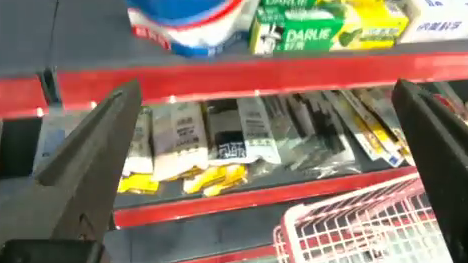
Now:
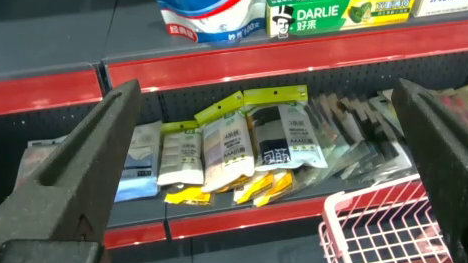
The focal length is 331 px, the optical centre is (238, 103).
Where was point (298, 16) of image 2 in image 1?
[288, 37]
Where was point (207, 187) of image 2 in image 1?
[156, 176]
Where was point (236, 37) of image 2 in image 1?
[216, 52]
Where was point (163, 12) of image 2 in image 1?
[130, 13]
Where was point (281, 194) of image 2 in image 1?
[232, 186]
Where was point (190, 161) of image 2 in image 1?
[138, 147]
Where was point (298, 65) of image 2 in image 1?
[278, 86]
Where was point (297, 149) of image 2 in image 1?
[253, 143]
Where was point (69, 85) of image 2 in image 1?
[3, 94]
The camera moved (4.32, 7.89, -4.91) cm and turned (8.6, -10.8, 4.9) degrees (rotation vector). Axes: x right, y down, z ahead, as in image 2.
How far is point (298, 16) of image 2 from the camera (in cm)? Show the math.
In image 1: (288, 37)
Lens distortion: small
With the camera's turn undone = (288, 37) rotated by (-8.6, 10.8, -4.9) degrees = (349, 79)
Shift in y = 79 - 16 = 63 px
Pixels from centre = 79 - 103 = -24 px
Depth = (focal length * move down - pixels from centre * move ahead) / shift = (331 * 7.89 - (-24) * (-4.91)) / 63 = (2611.59 - 117.84) / 63 = 2493.75 / 63 = 39.6 cm
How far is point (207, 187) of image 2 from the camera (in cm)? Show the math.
In image 1: (156, 176)
Lens distortion: small
With the camera's turn undone = (156, 176) rotated by (-8.6, 10.8, -4.9) degrees = (227, 232)
Shift in y = 232 - 187 = 45 px
Pixels from centre = 232 - 103 = 129 px
Depth = (focal length * move down - pixels from centre * move ahead) / shift = (331 * 7.89 - 129 * (-4.91)) / 45 = (2611.59 - (-633.39)) / 45 = 3244.98 / 45 = 72.1 cm
